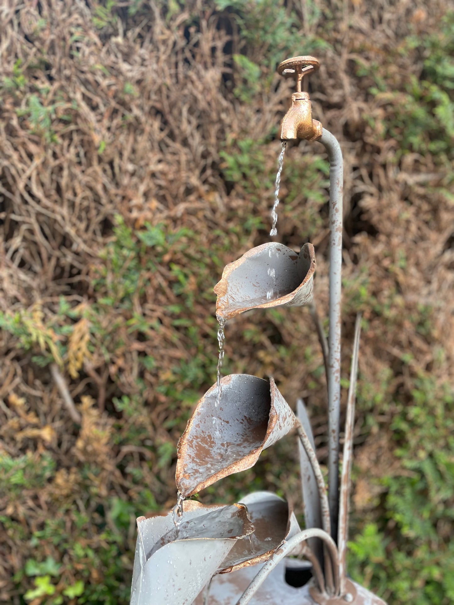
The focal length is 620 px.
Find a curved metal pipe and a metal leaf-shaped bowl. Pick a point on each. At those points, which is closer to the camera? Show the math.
Curved metal pipe: at (333, 316), depth ≈ 78.4 cm
Metal leaf-shaped bowl: at (230, 430), depth ≈ 65.0 cm
Comparison: 65.0 < 78.4
Closer: metal leaf-shaped bowl
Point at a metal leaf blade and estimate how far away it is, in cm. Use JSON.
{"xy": [309, 483], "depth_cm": 86.0}
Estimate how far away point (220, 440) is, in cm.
63.8
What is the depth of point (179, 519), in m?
0.637
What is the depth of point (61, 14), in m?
1.154
